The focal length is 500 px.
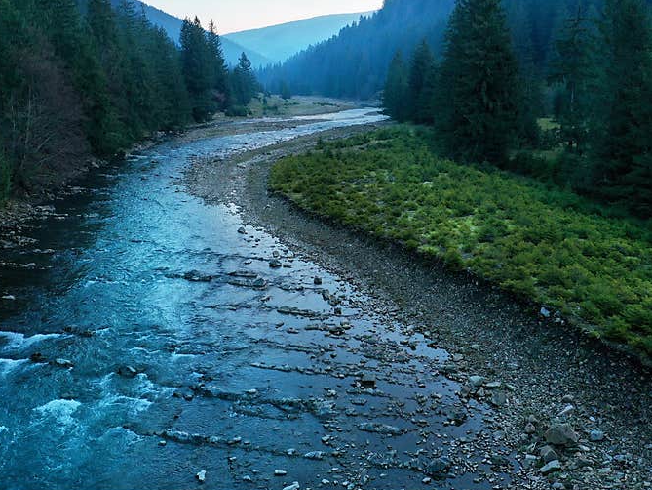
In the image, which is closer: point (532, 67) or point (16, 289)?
point (16, 289)

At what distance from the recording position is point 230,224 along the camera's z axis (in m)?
32.1

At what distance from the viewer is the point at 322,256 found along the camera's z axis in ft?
85.7

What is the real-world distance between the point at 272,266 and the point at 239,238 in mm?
5346

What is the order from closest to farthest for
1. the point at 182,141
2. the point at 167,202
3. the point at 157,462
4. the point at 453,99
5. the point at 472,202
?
the point at 157,462 → the point at 472,202 → the point at 167,202 → the point at 453,99 → the point at 182,141

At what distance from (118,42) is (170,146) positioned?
1739 centimetres

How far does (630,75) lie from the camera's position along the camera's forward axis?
3204 cm

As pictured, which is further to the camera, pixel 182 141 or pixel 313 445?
pixel 182 141

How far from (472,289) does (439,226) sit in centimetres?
700

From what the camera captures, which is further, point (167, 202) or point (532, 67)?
point (532, 67)

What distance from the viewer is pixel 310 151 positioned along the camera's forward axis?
5510 centimetres

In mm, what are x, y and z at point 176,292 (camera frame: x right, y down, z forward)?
(-6281, 1996, 21476)

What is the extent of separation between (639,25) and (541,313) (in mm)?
28826

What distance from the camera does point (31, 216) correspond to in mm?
32496

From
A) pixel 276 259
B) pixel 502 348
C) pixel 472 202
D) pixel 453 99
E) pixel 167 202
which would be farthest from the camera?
pixel 453 99

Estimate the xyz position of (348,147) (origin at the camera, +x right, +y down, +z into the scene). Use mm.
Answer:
(2636, -11217, 57417)

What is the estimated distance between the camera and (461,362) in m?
15.4

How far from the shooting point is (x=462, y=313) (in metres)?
18.4

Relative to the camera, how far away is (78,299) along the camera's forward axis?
20564 millimetres

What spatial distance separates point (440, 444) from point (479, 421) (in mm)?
1483

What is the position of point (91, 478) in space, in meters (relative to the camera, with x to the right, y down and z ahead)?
(-4.97, 4.95, 10.92)

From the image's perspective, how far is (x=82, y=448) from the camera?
1187cm

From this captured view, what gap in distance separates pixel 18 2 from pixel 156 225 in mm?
31292
